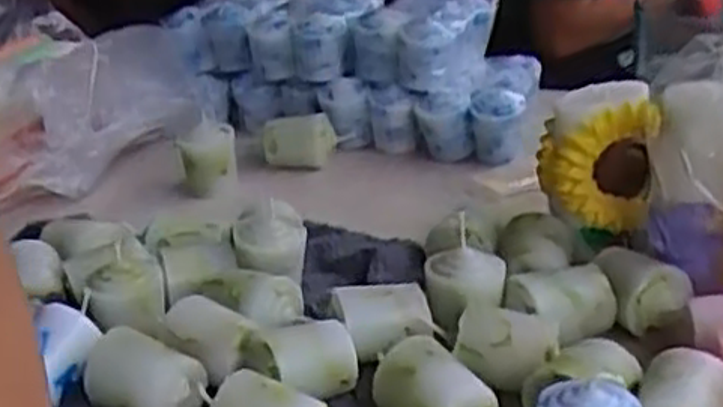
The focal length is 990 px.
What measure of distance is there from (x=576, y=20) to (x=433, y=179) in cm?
69.4

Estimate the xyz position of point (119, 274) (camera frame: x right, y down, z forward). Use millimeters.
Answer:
(-121, 35, 492)

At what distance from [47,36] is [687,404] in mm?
680

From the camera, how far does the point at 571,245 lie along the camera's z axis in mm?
528

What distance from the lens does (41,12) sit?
0.862 m

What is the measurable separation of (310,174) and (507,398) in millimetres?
310

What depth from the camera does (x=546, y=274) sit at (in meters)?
0.486

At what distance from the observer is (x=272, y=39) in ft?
2.370

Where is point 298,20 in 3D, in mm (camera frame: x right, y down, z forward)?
(-46, -134, 724)

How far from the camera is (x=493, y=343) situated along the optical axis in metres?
0.440

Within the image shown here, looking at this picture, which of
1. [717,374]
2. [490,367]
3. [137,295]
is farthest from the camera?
[137,295]

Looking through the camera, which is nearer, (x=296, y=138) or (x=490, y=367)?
(x=490, y=367)

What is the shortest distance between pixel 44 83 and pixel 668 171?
427 millimetres

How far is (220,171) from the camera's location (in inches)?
26.87

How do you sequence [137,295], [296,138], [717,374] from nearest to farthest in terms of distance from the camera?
[717,374]
[137,295]
[296,138]

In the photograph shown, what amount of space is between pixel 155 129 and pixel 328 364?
0.318 m

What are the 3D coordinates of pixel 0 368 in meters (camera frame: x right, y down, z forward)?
(-0.072, 0.033, 0.194)

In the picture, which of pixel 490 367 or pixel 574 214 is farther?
pixel 574 214

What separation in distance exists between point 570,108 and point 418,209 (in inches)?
7.08

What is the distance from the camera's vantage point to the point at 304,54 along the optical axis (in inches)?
27.89

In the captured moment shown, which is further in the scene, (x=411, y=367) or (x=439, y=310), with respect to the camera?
(x=439, y=310)

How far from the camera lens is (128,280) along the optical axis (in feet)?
1.607

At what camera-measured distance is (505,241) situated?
53.5cm
